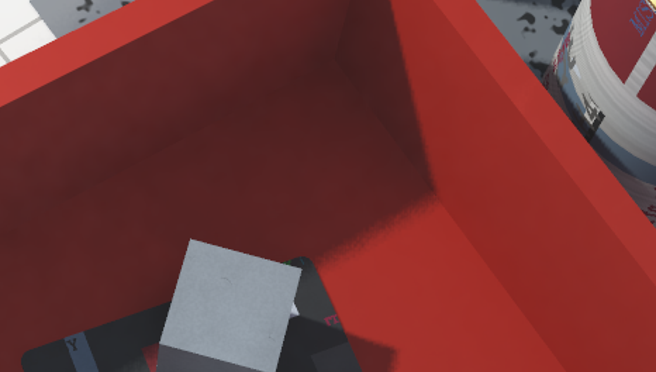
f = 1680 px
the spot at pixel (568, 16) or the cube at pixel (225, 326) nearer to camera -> The cube at pixel (225, 326)
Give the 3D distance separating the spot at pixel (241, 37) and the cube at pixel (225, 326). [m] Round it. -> About 0.08 meters
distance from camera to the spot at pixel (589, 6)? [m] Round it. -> About 0.43 meters
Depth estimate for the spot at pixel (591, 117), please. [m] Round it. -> About 0.44 meters
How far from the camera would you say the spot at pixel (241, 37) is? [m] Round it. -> About 0.45 meters
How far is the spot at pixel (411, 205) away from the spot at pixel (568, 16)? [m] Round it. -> About 0.09 meters
